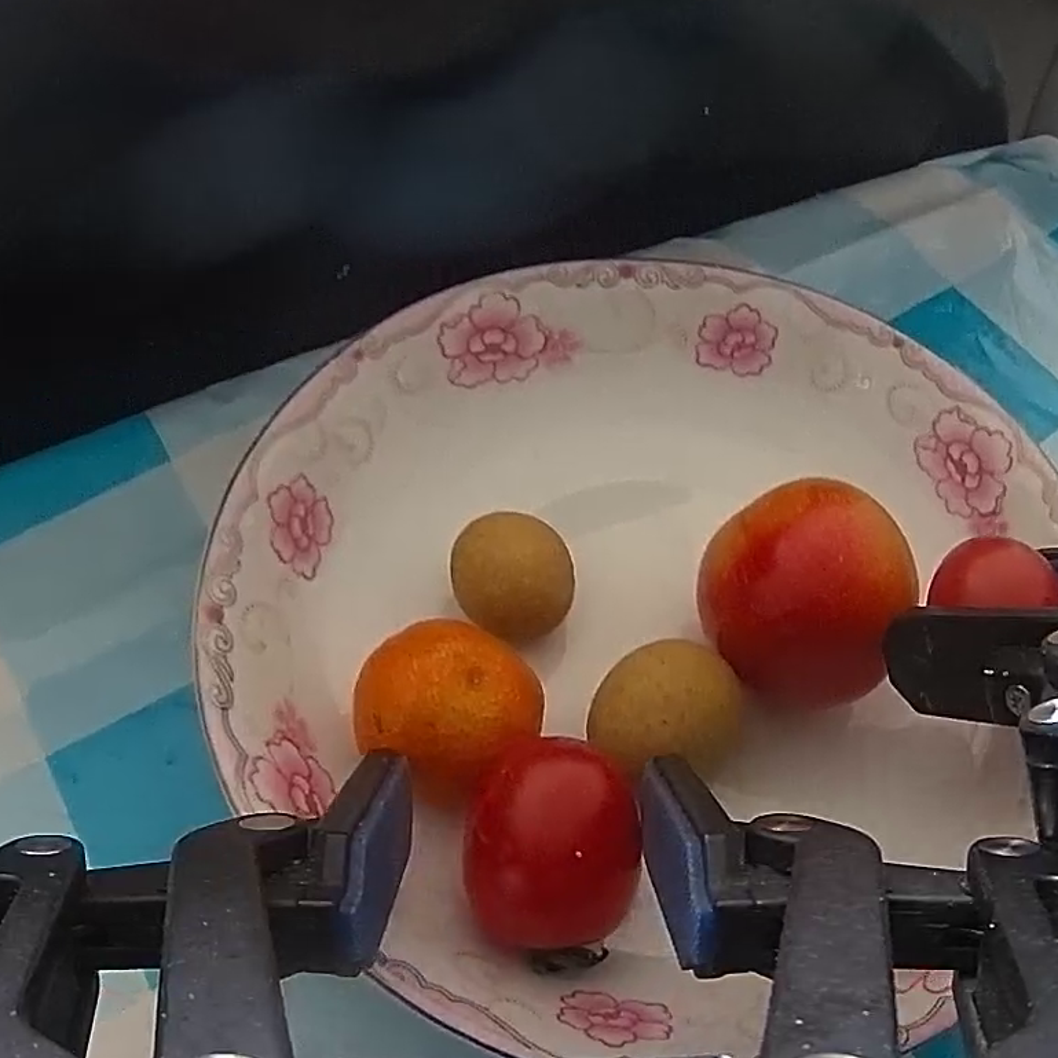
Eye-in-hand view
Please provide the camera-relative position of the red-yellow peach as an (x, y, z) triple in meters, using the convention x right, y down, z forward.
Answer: (0.048, 0.009, 0.181)
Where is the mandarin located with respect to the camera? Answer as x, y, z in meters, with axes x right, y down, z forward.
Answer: (-0.015, 0.026, 0.173)
